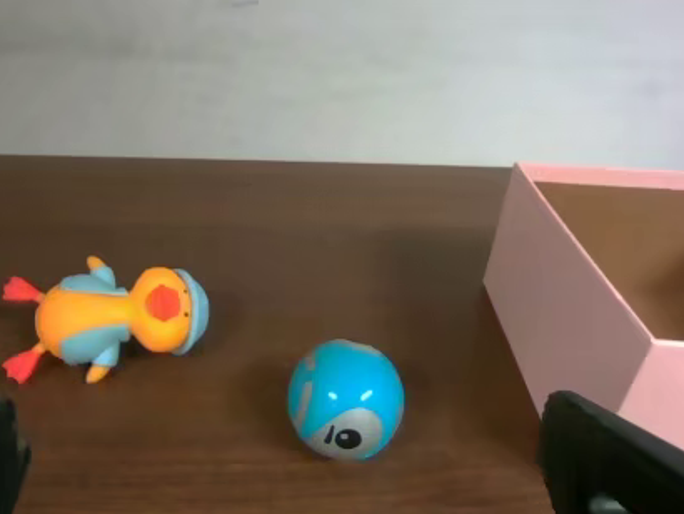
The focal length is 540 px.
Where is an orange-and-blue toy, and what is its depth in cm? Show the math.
Position in the image: (94, 314)
Endpoints: (35, 320), (207, 320)
Span in the image = 207 − 35 = 172 px
Actual span ≈ 10.0 cm
Depth = focal length × actual span ÷ span in the image = 540 × 10.0 ÷ 172 = 31.4 cm
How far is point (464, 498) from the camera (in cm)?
26.6
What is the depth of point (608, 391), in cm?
23.6
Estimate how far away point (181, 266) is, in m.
0.435
